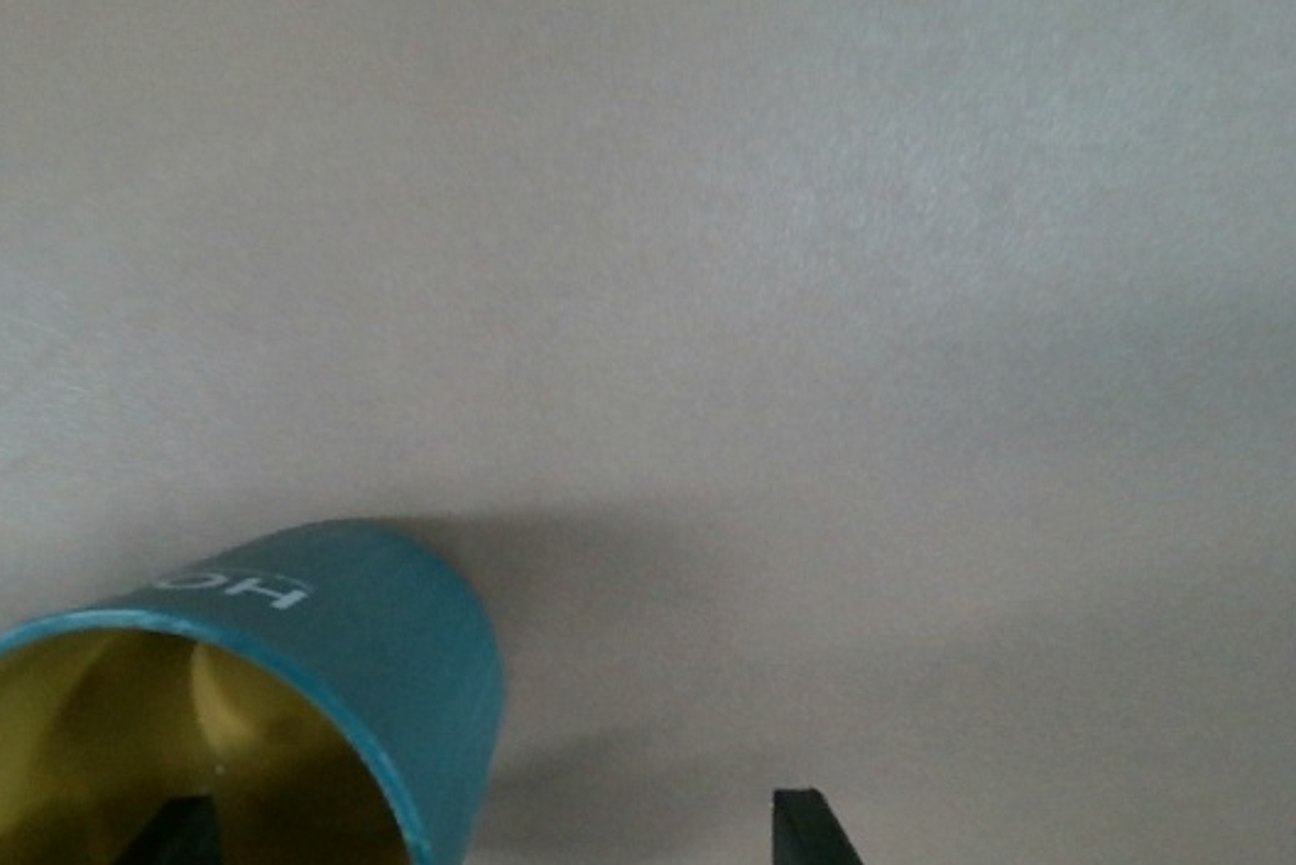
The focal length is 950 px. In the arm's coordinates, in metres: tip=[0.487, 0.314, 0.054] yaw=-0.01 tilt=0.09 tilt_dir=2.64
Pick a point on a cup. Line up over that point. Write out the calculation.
Cup: pixel (297, 670)
Where the gripper would land: (497, 809)
Error right in the image: about -0.018 m
Error up in the image: about 0.037 m
Image right, in the arm's axes = (cos(yaw), sin(yaw)) = (cos(-0.01), sin(-0.01)) = (1.000, -0.010)
Image up, in the arm's axes = (-sin(yaw), cos(yaw)) = (0.010, 1.000)
Move = error right * image right + error up * image up = -0.018 * (1.000, -0.010) + 0.037 * (0.010, 1.000) = (-0.018, 0.037) m
Target = tip + move = (0.487, 0.314) + (-0.018, 0.037) = (0.469, 0.351) m
Distance to move = sqrt((-0.018)^2 + 0.037^2) = 0.041 m
Lined up before the move (within 0.02 m)? 0.041 >= 0.02, so no
